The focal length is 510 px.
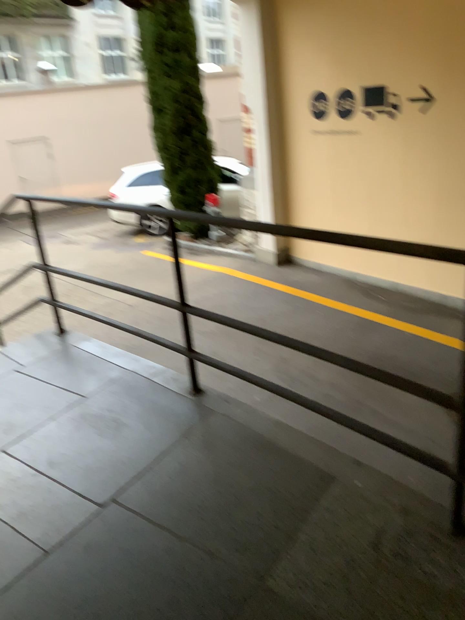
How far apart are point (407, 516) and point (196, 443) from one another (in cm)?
90

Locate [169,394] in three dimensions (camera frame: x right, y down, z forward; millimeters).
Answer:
(-314, 465, 2602)

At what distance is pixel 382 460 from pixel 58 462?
194 centimetres

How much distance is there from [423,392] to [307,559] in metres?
0.65

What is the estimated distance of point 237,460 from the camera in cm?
210

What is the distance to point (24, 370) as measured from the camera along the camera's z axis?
300 centimetres

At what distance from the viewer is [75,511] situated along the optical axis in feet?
6.29

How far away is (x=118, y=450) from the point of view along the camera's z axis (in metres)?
2.23

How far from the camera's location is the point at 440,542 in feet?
5.33

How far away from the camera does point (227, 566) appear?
1.62m

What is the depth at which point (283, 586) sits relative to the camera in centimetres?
154

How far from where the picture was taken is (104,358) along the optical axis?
3062 mm

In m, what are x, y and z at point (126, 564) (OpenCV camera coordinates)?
(-0.34, 0.85, 1.67)

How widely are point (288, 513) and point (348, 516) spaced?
0.21m

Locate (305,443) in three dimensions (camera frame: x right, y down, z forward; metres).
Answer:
(0.32, 0.60, 2.20)

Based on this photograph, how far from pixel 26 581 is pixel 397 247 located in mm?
1557

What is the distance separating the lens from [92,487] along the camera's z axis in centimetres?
203
